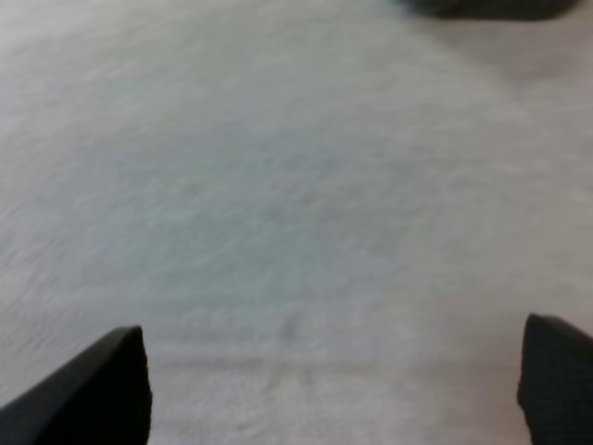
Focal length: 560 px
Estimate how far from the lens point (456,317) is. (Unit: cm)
The depth is 34.2 cm.
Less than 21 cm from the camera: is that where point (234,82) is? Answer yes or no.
no
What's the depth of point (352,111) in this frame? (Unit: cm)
Point (352,111) sits about 41.8 cm away.
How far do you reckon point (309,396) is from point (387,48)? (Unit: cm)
That's roughly 25.9 cm.
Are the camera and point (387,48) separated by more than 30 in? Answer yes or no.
no
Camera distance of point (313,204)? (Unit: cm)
Its depth is about 40.1 cm.
